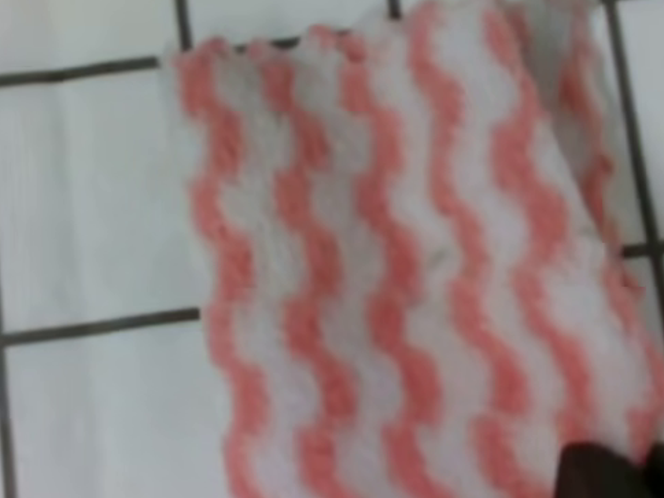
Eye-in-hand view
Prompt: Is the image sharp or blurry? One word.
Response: Blurry

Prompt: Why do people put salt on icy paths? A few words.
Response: To melt the ice

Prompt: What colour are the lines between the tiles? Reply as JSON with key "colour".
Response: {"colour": "black"}

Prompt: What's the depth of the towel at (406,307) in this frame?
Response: The depth is 150 millimeters.

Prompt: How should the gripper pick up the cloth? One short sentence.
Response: Pinch a fold or edge of the cloth and lift it gently.

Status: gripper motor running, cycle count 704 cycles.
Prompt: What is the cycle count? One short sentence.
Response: The cycle count is 704 cycles.

